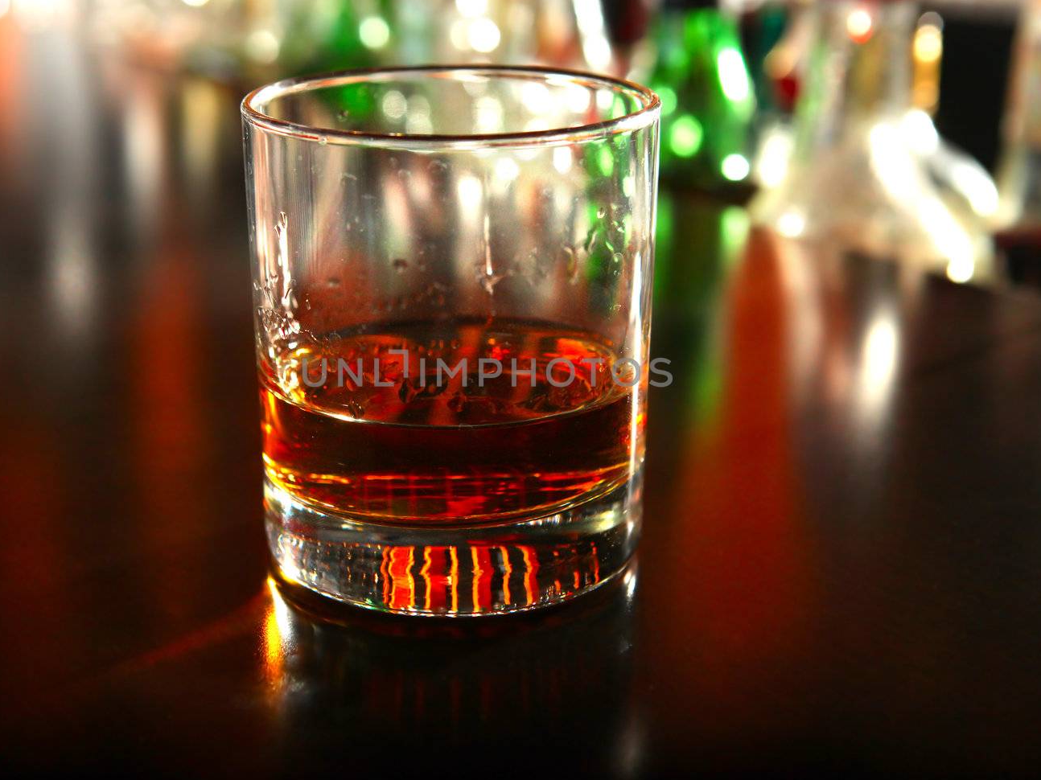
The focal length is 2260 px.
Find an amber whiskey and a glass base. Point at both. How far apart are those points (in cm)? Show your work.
Amber whiskey: at (449, 423), depth ≈ 43.6 cm
Glass base: at (454, 556), depth ≈ 43.7 cm
Offset in the image plane ≈ 2.6 cm
Depth offset = 43.7 − 43.6 = 0.1 cm
Distance = √(offset in the image plane² + depth offset²) = √(2.6² + 0.1²) = 2.6 cm
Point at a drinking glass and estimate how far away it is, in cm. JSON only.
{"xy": [451, 332], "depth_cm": 46.1}
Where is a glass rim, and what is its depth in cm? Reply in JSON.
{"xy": [464, 138], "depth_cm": 41.2}
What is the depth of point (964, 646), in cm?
44.0
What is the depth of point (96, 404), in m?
0.58
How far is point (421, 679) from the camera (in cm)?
42.6
